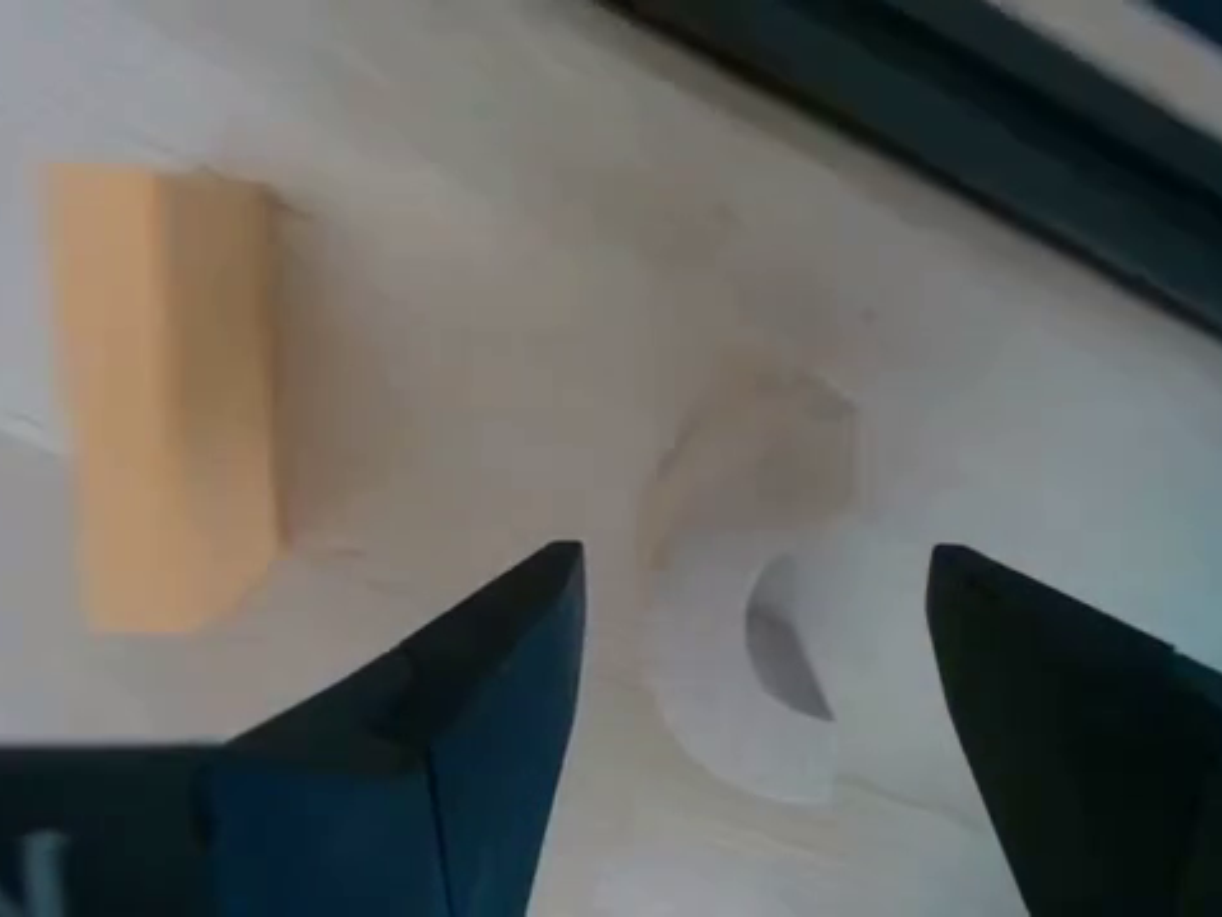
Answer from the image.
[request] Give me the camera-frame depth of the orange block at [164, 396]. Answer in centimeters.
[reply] About 10.0 cm.
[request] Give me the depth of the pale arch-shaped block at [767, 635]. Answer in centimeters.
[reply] About 14.8 cm.
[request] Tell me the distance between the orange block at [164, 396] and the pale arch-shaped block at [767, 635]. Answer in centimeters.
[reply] About 10.1 cm.
